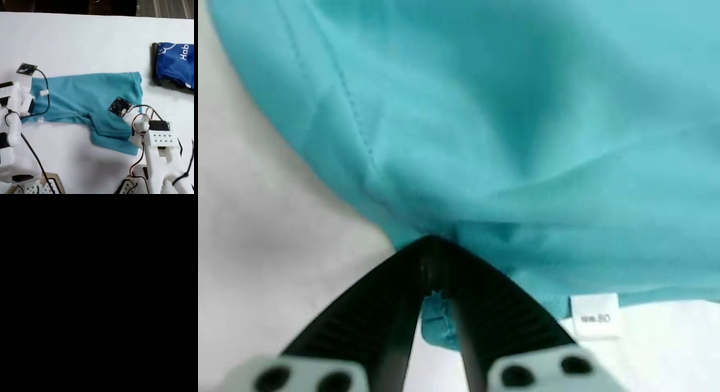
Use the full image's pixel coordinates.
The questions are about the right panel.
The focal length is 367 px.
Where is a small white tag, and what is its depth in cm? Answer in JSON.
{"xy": [595, 316], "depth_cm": 13.7}
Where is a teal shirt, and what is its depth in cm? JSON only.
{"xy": [524, 123], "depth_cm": 12.0}
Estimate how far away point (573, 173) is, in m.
0.12
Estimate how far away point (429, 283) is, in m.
0.12
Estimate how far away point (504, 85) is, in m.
0.12
